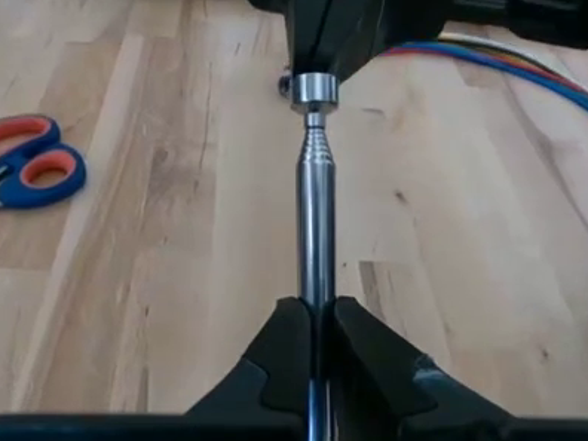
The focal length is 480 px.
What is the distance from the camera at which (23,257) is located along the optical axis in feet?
0.855

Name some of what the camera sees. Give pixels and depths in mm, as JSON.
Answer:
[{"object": "slim silver wrench", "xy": [315, 251], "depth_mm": 101}]

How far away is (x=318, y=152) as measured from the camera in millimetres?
105

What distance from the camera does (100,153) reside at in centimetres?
32.1

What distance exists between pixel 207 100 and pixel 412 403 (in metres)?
0.346

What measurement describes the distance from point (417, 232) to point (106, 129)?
0.748ft

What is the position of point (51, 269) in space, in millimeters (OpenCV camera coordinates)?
(-135, 27, 259)

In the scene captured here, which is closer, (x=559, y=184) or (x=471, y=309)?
(x=471, y=309)

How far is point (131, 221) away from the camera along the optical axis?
0.289 meters

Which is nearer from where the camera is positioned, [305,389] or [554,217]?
[305,389]

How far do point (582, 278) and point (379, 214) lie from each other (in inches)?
5.47

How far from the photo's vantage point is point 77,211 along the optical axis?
0.287 metres

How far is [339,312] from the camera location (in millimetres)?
95

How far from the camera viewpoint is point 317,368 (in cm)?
9.4

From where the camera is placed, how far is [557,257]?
0.329m

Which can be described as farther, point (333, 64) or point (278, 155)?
point (278, 155)

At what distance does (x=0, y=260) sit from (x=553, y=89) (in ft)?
1.580

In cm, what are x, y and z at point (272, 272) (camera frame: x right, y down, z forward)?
(-1.3, 3.1, 28.4)
